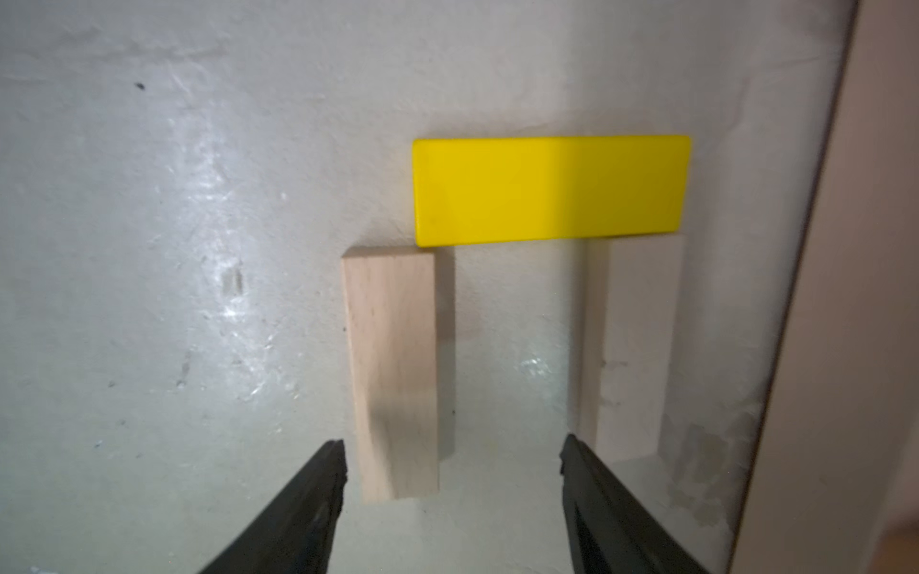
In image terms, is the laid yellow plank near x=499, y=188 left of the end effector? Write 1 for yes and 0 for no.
0

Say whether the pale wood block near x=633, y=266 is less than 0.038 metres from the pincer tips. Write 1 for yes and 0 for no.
0

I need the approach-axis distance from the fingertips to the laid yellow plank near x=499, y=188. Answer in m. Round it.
0.04 metres in the pointing direction.

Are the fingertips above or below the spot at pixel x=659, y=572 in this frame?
In the frame, the fingertips are above the spot at pixel x=659, y=572.

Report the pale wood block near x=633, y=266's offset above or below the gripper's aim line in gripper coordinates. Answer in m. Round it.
Move 0.04 metres up.

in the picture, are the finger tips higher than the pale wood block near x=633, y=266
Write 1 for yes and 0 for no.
0.

